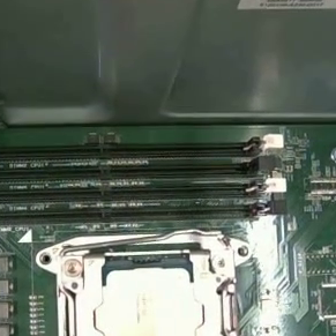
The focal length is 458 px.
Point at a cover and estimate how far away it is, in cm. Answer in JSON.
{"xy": [226, 330], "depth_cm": 21.3}
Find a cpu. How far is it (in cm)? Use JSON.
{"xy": [149, 315], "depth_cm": 20.8}
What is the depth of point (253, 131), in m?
0.23
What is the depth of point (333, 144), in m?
0.23
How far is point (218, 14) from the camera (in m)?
0.13
